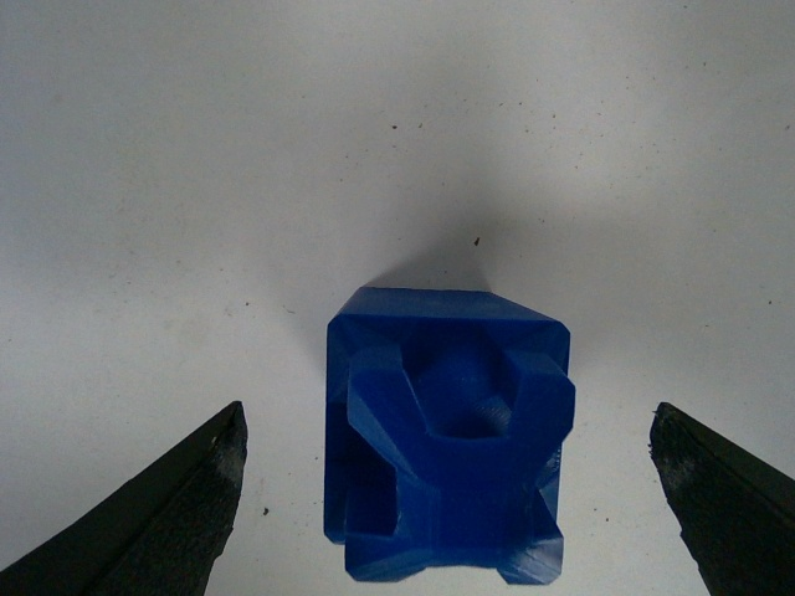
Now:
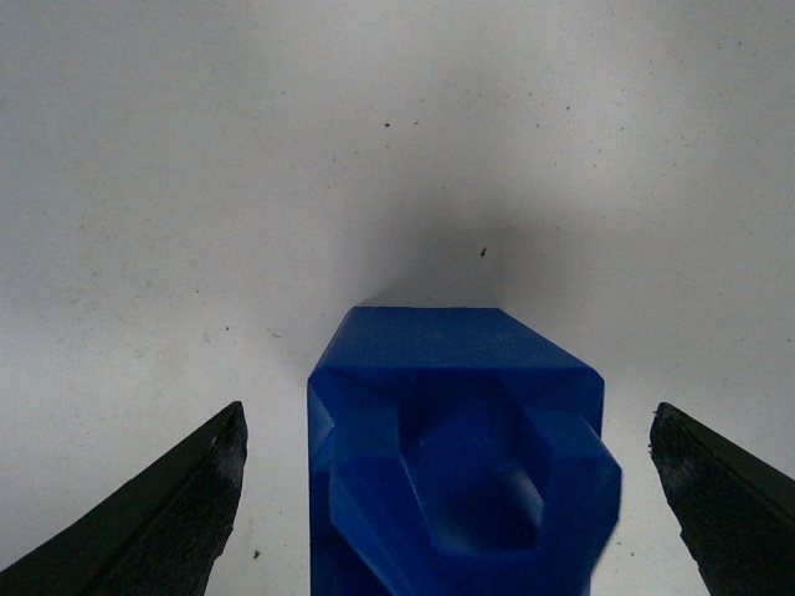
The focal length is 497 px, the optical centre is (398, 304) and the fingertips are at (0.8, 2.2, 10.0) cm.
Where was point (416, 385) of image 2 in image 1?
[416, 331]
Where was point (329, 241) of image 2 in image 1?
[341, 228]
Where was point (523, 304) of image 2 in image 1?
[511, 288]
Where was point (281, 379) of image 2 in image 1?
[294, 350]
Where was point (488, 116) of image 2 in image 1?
[484, 121]
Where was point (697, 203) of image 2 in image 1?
[667, 202]
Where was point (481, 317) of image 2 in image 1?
[473, 295]
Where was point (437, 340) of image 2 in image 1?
[434, 304]
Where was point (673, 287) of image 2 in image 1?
[646, 277]
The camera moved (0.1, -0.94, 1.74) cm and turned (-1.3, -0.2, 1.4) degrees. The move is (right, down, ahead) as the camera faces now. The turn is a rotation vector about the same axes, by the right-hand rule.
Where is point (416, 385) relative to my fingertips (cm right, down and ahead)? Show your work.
Same point in image 1: (416, 331)
Lens distortion: small
Corrected for the turn = (416, 331) rotated by (1.3, 0.2, -1.4) degrees = (418, 319)
Shift in y = 319 − 385 = -66 px
Pixels from centre = 319 − 304 = 15 px
Depth = (focal length × move down − pixels from centre × move ahead) ÷ shift = (497 × (-0.94) − 15 × 1.74) ÷ (-66) = (-467.18 − 26.1) ÷ (-66) = -493.28 ÷ (-66) = 7.5 cm
Right of the camera = (x − centre x) × depth ÷ focal length = (416 − 398) × 7.5 ÷ 497 = 0.3 cm
Down from the camera = (y − centre y) × depth ÷ focal length = (385 − 304) × 7.5 ÷ 497 = 1.2 cm
Offset = (right, down, depth) − fingertips = (0.3, 1.2, 7.5) − (0.8, 2.2, 10.0) = (-0.5, -1.0, -2.5) cm
Would closing now pinch that exact spot? no
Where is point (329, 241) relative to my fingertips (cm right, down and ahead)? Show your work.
Same point in image 1: (341, 228)
Lens distortion: small
Corrected for the turn = (341, 228) rotated by (1.3, 0.2, -1.4) degrees = (341, 218)
Shift in y = 218 − 241 = -23 px
Pixels from centre = 218 − 304 = -86 px
Depth = (focal length × move down − pixels from centre × move ahead) ÷ shift = (497 × (-0.94) − (-86) × 1.74) ÷ (-23) = (-467.18 − (-149.64)) ÷ (-23) = -317.54 ÷ (-23) = 13.8 cm
Right of the camera = (x − centre x) × depth ÷ focal length = (329 − 398) × 13.8 ÷ 497 = -1.9 cm
Down from the camera = (y − centre y) × depth ÷ focal length = (241 − 304) × 13.8 ÷ 497 = -1.7 cm
Offset = (right, down, depth) − fingertips = (-1.9, -1.7, 13.8) − (0.8, 2.2, 10.0) = (-2.7, -3.9, 3.8) cm
Would closing now pinch that exact spot? no
